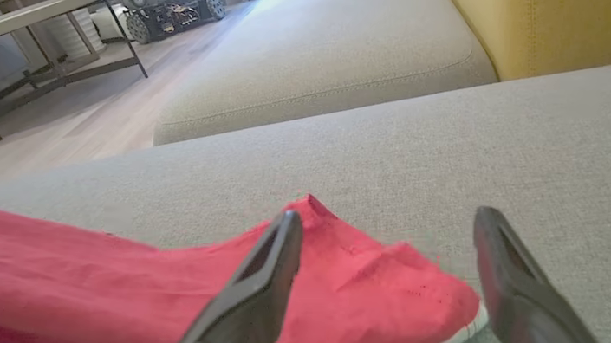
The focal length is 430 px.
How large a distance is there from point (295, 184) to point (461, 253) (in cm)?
15.3

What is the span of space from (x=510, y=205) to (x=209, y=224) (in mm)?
215

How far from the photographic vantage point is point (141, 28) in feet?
11.065

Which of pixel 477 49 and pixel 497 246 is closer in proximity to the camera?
pixel 497 246

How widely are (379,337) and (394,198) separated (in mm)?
119

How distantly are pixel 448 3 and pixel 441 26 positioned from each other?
187 millimetres

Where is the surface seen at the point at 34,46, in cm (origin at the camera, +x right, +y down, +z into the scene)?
(-168.1, -78.3, 299.7)

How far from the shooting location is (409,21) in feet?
2.483

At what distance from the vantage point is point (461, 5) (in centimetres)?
86.5

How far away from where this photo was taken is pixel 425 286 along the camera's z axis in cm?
20.6

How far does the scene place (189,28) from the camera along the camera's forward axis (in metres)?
3.399

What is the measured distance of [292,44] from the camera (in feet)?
2.561

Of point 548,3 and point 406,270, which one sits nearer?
point 406,270

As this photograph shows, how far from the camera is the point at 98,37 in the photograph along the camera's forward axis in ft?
11.696

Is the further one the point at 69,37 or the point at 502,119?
the point at 69,37

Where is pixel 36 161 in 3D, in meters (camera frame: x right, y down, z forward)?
(-1.008, -0.035, 1.804)

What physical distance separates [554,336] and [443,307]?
0.137 meters

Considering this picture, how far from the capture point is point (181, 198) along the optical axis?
0.380 m

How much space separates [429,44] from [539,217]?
1.594 ft

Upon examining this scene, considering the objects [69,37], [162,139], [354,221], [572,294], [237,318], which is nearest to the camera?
[237,318]

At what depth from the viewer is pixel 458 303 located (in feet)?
0.638

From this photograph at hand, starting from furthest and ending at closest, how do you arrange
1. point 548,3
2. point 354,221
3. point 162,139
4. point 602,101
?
1. point 162,139
2. point 548,3
3. point 602,101
4. point 354,221

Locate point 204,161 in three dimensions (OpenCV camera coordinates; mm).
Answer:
(-97, -9, 442)
